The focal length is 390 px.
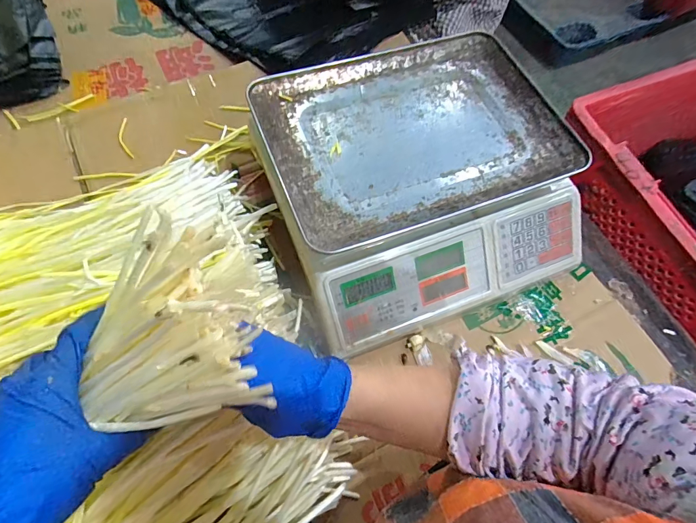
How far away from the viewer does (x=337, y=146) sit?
0.431 meters

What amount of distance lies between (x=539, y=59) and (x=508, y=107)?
1672mm

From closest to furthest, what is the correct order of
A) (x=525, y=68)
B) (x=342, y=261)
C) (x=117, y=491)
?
(x=117, y=491), (x=342, y=261), (x=525, y=68)

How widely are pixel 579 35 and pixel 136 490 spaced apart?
2.163 metres

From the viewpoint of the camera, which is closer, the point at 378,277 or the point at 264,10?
the point at 378,277

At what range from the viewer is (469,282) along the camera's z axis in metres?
0.448

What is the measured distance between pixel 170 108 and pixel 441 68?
1.249 feet

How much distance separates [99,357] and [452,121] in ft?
1.355

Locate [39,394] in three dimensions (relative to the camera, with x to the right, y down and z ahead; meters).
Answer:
(-0.183, 0.079, 0.232)

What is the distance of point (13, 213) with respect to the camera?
19.34 inches

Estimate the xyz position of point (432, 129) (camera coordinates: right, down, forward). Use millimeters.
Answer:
(97, -151, 448)

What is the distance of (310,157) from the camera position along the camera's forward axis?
421 millimetres

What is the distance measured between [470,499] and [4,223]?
58.4 centimetres

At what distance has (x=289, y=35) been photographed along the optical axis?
2.057 feet

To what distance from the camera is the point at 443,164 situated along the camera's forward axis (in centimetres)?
43.0

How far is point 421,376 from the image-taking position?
10.77 inches

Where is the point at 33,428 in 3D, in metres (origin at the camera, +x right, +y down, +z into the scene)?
(-0.179, 0.095, 0.223)

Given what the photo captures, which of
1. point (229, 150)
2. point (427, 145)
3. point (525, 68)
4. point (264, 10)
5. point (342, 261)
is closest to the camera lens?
point (342, 261)

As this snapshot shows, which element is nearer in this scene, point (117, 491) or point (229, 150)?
point (117, 491)

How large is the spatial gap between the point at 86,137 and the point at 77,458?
0.463m

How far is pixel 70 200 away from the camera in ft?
1.653

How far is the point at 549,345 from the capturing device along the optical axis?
18.05 inches

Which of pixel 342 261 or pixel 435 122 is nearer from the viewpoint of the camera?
pixel 342 261
